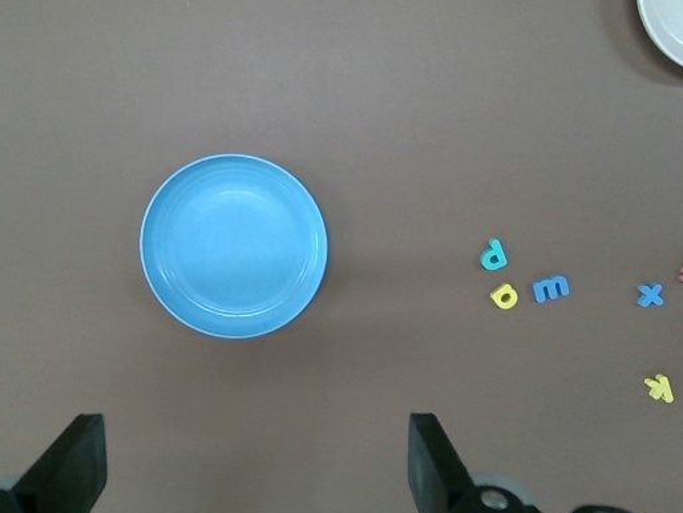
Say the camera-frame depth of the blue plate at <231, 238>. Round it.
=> Around 56 cm.
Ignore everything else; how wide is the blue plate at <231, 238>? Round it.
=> 20 cm, roughly.
